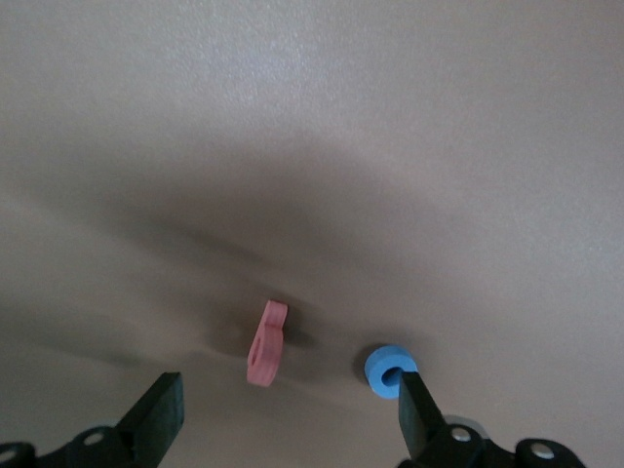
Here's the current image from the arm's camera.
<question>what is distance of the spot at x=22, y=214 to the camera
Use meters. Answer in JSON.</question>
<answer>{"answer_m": 0.14}</answer>
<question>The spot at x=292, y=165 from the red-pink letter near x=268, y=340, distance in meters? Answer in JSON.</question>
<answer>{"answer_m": 0.07}</answer>
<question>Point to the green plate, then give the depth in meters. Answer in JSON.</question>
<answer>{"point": null, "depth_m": null}</answer>
